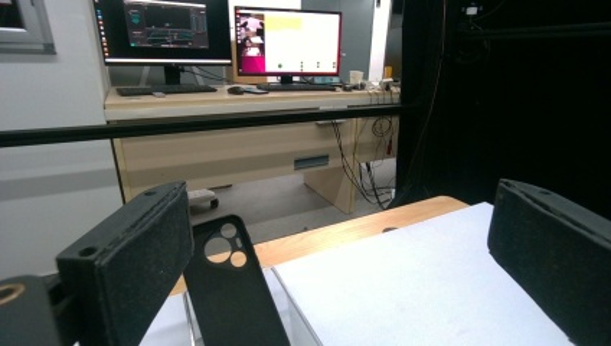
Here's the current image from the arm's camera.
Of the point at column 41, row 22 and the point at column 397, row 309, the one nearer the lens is the point at column 397, row 309.
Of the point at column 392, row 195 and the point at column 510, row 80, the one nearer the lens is the point at column 510, row 80.
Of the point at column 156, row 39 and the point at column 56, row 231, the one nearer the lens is the point at column 56, row 231.
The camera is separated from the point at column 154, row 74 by 1.87 m.
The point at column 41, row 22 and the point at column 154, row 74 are 0.88 m apart.
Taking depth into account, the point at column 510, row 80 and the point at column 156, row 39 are 1.64 m apart.
